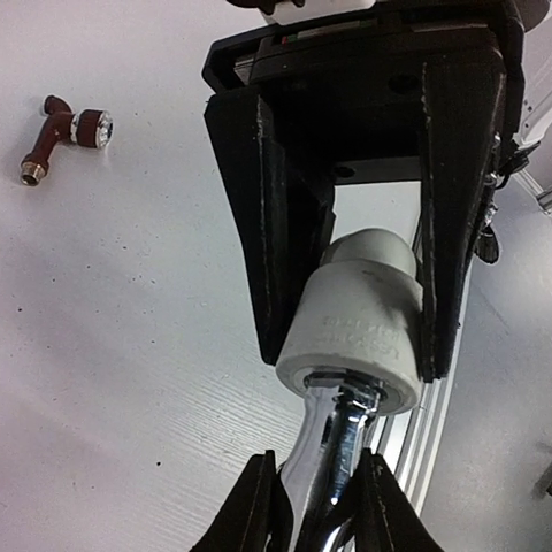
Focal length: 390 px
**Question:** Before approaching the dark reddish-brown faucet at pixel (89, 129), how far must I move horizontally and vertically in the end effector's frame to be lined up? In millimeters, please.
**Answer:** left 216 mm, up 73 mm

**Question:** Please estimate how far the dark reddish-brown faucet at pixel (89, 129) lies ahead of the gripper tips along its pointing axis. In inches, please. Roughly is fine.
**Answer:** 11 in

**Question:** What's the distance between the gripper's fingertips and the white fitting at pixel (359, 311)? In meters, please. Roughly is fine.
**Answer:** 0.04 m

